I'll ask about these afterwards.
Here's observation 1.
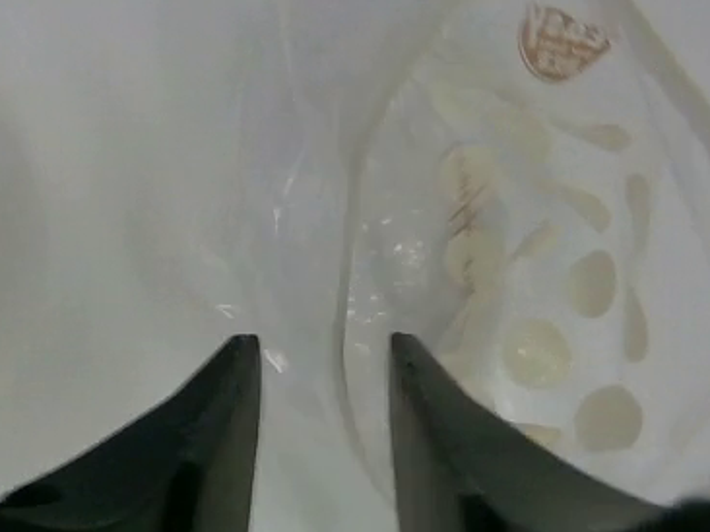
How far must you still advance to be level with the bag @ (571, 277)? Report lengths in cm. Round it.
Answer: 15 centimetres
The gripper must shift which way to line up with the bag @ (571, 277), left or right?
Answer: right
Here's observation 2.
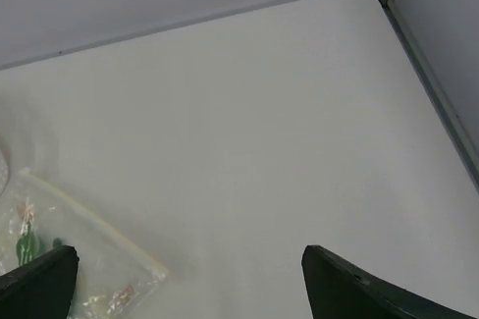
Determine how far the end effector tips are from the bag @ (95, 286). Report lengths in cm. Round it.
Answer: 34 centimetres
